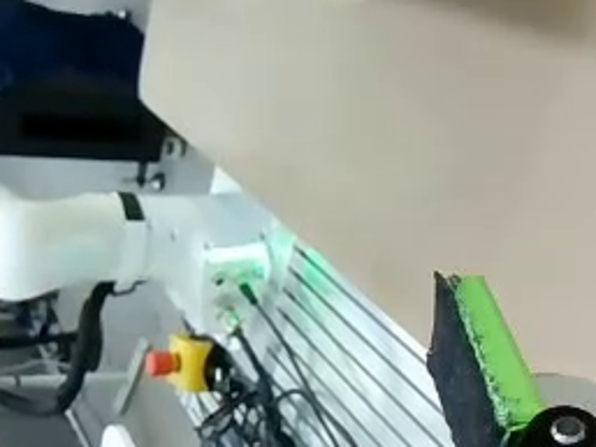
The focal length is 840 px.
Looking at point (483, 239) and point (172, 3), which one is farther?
point (172, 3)

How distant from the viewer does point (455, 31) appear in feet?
1.936

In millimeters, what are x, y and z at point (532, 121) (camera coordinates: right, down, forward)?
(152, -62, 531)

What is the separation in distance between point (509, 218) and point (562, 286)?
6.3 centimetres

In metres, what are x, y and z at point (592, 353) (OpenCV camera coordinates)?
(0.178, 0.080, 0.487)

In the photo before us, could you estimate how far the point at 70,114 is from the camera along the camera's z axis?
9.552 feet

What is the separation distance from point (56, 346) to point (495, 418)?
3.886 m

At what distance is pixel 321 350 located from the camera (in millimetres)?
974

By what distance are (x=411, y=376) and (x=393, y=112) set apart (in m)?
0.306

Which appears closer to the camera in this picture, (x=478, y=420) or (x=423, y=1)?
(x=478, y=420)

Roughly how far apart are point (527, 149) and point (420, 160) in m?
0.110

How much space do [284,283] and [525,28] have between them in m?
0.567

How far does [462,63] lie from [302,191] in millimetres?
232

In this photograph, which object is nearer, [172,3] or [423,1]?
[423,1]

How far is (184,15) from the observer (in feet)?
3.264

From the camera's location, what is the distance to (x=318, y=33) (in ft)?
2.439

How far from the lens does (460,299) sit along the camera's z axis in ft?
0.445

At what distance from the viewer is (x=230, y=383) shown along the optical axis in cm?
111.8

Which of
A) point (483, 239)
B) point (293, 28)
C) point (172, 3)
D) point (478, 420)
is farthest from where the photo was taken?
point (172, 3)

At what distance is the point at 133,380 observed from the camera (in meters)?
3.334

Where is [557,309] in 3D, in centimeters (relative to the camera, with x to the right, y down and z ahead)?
(16.3, 5.6, 51.3)

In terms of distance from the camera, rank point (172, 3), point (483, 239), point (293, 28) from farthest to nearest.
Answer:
point (172, 3), point (293, 28), point (483, 239)

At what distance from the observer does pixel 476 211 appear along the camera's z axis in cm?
57.6
